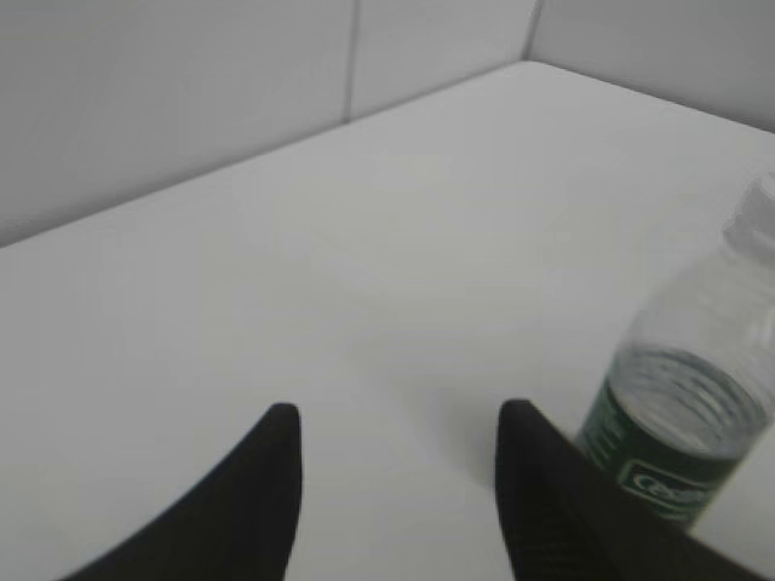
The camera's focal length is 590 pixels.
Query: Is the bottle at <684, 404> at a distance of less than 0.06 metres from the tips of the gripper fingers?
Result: No.
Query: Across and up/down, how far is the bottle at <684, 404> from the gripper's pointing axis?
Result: Right by 0.101 metres, down by 0.043 metres.
